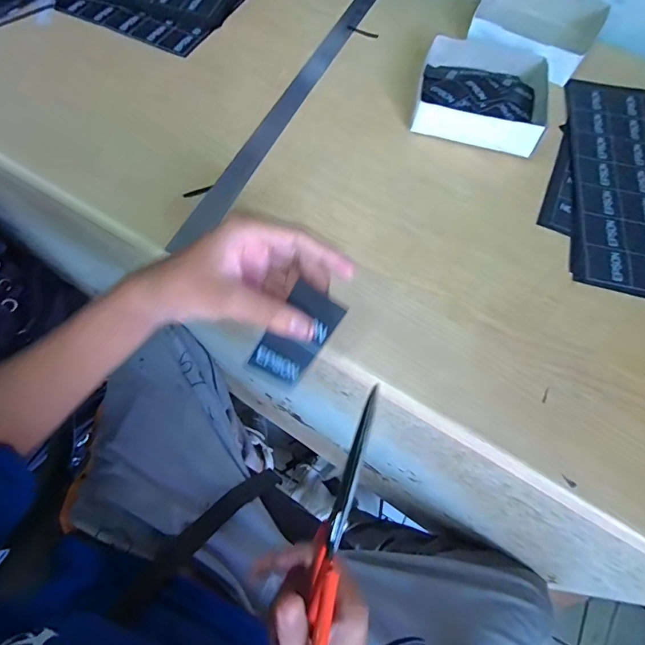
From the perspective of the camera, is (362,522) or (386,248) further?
(362,522)

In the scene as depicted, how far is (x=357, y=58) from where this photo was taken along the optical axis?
1.774 ft

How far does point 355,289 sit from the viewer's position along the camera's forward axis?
1.304ft

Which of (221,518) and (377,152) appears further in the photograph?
(221,518)

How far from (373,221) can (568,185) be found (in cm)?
21.6

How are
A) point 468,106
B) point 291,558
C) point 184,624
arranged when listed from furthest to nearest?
1. point 468,106
2. point 184,624
3. point 291,558

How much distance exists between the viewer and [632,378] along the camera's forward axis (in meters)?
0.374

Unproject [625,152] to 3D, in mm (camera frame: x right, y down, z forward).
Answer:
(333, -188, 496)

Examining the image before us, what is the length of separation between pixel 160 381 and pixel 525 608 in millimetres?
555

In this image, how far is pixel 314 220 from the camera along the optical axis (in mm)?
415

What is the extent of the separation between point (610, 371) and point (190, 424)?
1.579ft

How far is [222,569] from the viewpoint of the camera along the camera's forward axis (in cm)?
49.3

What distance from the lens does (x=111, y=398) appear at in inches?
23.17

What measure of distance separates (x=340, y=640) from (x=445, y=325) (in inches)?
9.60

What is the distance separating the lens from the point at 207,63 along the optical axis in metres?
0.532

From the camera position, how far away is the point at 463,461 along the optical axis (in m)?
0.468

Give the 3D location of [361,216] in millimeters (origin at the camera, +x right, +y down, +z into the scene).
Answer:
(37, -103, 431)

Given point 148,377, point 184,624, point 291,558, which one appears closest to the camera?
point 291,558

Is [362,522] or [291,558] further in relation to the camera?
[362,522]

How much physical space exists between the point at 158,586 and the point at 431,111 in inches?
21.72

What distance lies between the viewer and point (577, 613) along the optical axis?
93.9 cm

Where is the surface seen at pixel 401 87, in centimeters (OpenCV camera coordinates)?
(9.2, -27.7, 51.8)

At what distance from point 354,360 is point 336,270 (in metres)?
0.105
